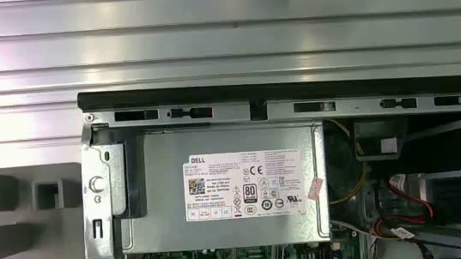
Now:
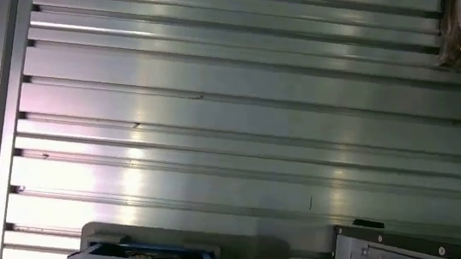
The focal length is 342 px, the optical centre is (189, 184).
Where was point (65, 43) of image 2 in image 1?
out of view
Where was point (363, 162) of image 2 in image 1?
[151, 78]
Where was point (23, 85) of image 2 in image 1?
out of view
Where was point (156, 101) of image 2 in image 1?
out of view
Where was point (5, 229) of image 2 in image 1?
out of view
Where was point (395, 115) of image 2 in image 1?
[177, 28]
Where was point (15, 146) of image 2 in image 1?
out of view
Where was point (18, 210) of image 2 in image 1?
out of view
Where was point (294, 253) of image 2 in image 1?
hidden
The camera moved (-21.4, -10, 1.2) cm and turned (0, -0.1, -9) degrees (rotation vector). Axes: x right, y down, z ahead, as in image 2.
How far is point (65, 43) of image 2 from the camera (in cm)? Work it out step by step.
In image 1: out of view, so can't triangulate
Depth ≈ 37.0 cm
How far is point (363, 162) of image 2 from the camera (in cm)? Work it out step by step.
In image 1: (151, 78)
Lens distortion: small
Without the rotation = (151, 78) rotated by (0, 0.1, 9) degrees = (169, 73)
Parallax in x = 169 - 363 = -194 px
Pixels from centre = 169 - 189 = -20 px
Depth = (focal length * move right - pixels from centre * move ahead) / parallax = (342 * (-21.4) - (-20) * 1.2) / (-194) = (-7318.8 - (-24)) / (-194) = -7294.8 / (-194) = 37.6 cm
